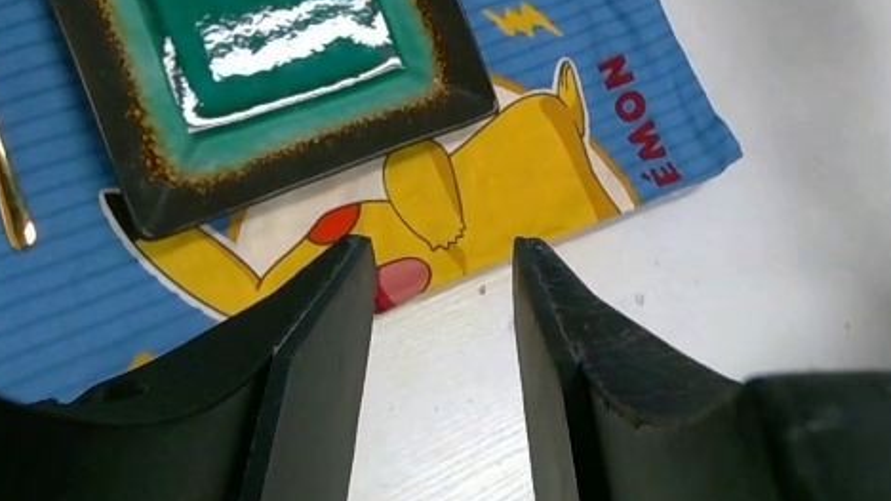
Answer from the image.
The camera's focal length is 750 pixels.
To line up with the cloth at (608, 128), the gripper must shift right.
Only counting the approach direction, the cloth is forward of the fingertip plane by 23.9 centimetres.
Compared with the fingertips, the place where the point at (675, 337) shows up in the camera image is lower.
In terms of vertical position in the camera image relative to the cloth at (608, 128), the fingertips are further down.
